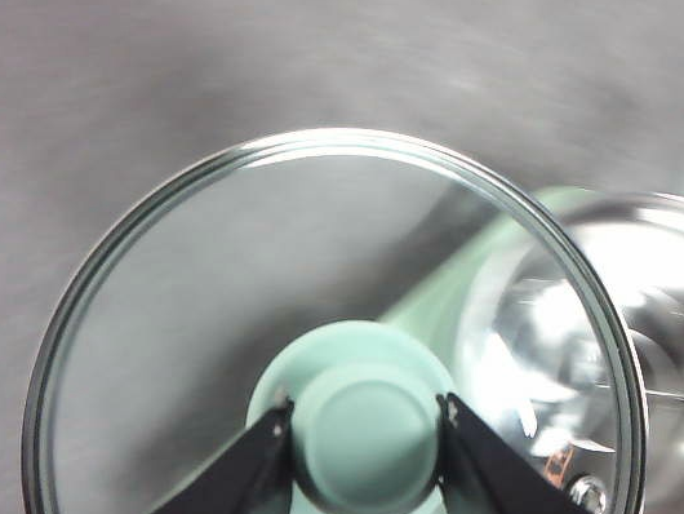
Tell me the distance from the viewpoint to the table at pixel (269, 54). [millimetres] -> 421 mm.
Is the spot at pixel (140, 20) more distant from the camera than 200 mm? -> yes
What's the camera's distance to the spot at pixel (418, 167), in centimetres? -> The camera is 16.7 cm from the spot at pixel (418, 167).
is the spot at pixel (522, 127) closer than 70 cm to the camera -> yes
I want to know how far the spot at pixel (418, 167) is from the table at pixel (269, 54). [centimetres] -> Around 28.9 cm, point to point.
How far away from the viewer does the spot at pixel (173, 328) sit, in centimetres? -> It's 36.7 cm away.
